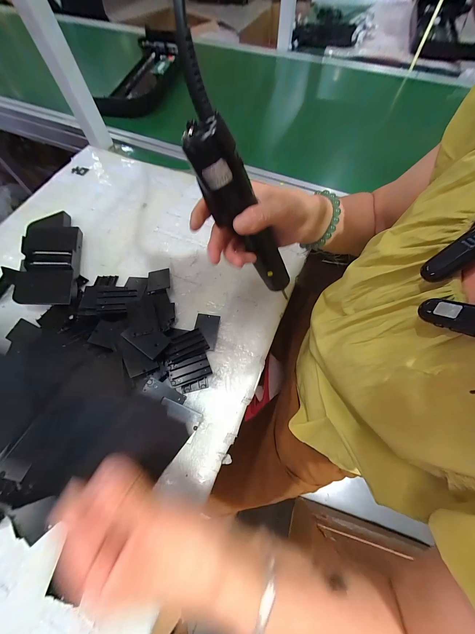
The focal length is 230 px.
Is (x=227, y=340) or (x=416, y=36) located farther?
(x=416, y=36)

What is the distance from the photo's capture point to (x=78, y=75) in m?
0.448

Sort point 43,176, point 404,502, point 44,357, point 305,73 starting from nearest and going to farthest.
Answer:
point 404,502, point 44,357, point 305,73, point 43,176

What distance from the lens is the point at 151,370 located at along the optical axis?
0.296 metres

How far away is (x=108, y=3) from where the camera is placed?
112.6 centimetres

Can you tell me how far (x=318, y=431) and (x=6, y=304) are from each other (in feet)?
1.785

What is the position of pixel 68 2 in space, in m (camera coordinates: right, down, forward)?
(-0.806, -1.497, 1.083)

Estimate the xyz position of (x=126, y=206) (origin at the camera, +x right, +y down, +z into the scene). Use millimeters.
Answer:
(-229, -227, 469)

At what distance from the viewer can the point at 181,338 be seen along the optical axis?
0.325 meters

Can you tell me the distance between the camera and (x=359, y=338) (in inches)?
8.92

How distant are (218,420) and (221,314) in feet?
0.501

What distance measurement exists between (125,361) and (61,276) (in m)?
0.187

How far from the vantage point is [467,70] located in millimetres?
703

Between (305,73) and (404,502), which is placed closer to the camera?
(404,502)

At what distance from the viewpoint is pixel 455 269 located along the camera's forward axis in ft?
0.533

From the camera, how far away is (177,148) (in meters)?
0.542

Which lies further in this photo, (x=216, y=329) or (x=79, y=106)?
(x=79, y=106)

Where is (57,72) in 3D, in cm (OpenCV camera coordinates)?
(-35.1, -47.6, 44.3)

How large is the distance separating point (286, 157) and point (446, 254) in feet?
2.934

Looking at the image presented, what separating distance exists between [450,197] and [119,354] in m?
0.376

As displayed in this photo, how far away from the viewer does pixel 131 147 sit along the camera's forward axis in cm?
58.5

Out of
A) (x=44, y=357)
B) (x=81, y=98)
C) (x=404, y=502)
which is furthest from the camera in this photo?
(x=81, y=98)

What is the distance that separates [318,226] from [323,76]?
77.6 cm
